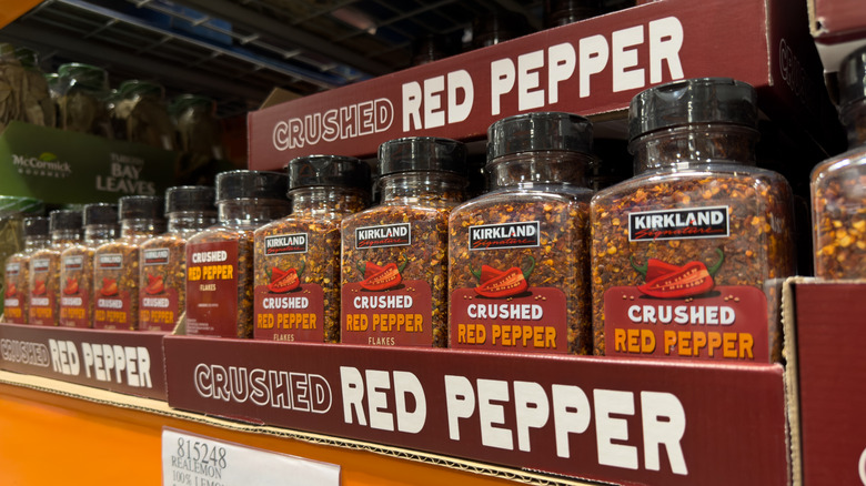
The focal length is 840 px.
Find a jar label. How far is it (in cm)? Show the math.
Position in the image: (687, 324)
Endpoints: (604, 322), (767, 326)
Span in the image = sqrt((767 - 604)**2 + (326 - 322)**2) = 163 px
True span ~ 7.4 cm
Distance = focal length * true span / span in the image = 840 * 7.4 / 163 = 38.1 cm
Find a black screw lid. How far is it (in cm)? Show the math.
Position in the image: (693, 104)
Endpoints: (628, 112), (756, 98)
Span in the image = sqrt((756 - 628)**2 + (112 - 98)**2) = 129 px
True span ~ 6.1 cm
Distance = focal length * true span / span in the image = 840 * 6.1 / 129 = 39.7 cm
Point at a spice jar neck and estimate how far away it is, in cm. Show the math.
Position in the image: (694, 148)
Endpoints: (633, 153), (756, 141)
Span in the image = sqrt((756 - 633)**2 + (153 - 141)**2) = 124 px
True span ~ 6.0 cm
Distance = focal length * true span / span in the image = 840 * 6.0 / 124 = 40.6 cm
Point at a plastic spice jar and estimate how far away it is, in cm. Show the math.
Position in the image: (691, 231)
Endpoints: (682, 357), (702, 80)
Span in the image = sqrt((702 - 682)**2 + (357 - 80)**2) = 278 px
True span ~ 12.9 cm
Distance = focal length * true span / span in the image = 840 * 12.9 / 278 = 39.0 cm
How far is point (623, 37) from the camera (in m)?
0.464
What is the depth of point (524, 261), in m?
0.425
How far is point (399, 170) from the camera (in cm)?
50.1
